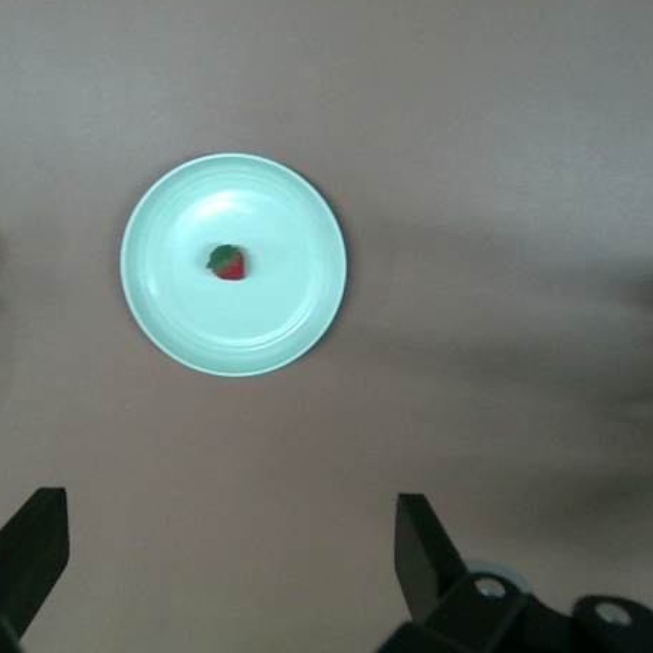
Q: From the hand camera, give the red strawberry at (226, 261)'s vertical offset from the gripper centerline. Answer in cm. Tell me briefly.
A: Just 8.0 cm up.
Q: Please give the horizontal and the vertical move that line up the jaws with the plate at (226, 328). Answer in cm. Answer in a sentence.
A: You'd go 2.9 cm left and 1.7 cm up.
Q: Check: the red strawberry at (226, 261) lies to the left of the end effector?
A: Yes.
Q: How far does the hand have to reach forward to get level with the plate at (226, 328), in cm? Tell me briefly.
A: Around 36.1 cm forward.
